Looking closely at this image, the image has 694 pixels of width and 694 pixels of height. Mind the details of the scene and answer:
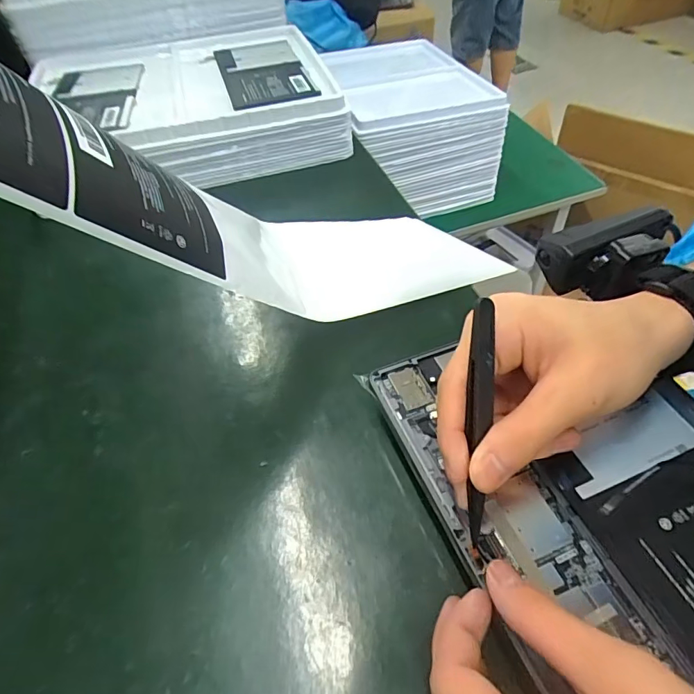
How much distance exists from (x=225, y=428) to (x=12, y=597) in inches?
5.45

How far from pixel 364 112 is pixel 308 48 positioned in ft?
0.84

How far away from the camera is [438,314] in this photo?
356 millimetres

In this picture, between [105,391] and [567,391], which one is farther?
[105,391]

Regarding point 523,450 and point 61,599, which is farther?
point 61,599

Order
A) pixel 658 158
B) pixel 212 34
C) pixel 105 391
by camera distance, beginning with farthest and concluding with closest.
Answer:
pixel 658 158 → pixel 212 34 → pixel 105 391

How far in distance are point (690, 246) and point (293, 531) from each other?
1.028ft

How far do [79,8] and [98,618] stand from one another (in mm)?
646

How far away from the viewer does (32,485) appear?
28.4 centimetres

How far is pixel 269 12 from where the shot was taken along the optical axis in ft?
1.96

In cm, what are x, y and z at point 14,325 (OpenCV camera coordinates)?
(-25.1, -1.7, 35.1)

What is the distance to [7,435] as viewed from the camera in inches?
12.04

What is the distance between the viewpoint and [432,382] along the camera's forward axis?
28.6 centimetres

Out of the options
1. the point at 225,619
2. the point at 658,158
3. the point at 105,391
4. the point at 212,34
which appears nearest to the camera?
the point at 225,619

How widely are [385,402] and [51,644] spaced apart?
0.21 meters

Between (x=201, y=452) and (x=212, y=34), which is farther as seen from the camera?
(x=212, y=34)

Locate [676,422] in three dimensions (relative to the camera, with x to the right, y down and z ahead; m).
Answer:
(0.186, 0.043, 0.263)

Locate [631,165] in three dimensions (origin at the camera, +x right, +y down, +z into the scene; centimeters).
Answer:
(65.5, -41.8, 107.1)

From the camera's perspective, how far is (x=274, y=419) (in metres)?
0.30

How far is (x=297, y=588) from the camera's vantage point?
0.24 meters

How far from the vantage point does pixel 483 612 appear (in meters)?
0.20

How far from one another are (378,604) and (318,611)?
0.03 m

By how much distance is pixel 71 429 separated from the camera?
0.31 m
